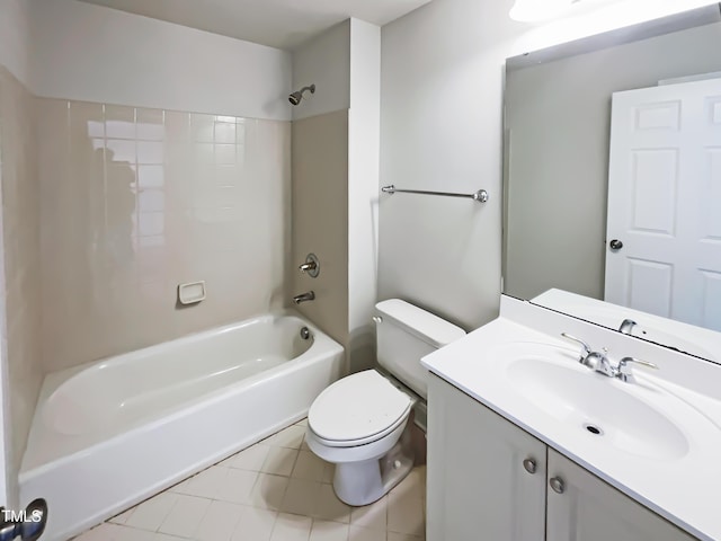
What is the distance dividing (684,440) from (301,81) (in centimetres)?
260

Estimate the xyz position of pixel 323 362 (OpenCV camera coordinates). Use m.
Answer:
(-0.22, 0.54, 2.20)

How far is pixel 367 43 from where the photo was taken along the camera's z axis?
208 centimetres

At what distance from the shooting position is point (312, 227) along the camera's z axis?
8.30ft

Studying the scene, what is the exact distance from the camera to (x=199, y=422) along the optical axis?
1.78 metres

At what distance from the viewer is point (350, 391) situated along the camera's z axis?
1.76 m

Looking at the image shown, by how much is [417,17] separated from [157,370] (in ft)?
8.01

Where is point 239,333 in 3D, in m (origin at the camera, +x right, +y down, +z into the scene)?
(-0.84, 0.43, 2.58)

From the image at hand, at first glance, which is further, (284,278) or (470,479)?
(284,278)

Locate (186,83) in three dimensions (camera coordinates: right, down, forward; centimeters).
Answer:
(-103, -111, 221)

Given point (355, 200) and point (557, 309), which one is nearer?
point (557, 309)

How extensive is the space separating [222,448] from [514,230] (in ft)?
5.70

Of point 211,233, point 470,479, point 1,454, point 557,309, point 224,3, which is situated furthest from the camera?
point 211,233

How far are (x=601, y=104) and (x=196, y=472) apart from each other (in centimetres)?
229

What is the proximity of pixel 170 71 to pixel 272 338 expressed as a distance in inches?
70.3

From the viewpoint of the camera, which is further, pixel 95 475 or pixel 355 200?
pixel 355 200

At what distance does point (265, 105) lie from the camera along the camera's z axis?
2.52 meters

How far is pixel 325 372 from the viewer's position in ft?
7.27

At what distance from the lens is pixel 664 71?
43.8 inches

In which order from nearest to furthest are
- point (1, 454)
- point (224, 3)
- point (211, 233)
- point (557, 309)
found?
point (1, 454), point (557, 309), point (224, 3), point (211, 233)

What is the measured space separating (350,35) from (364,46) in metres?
0.09

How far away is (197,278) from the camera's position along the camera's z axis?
2.43 m

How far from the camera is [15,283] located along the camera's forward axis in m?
1.45
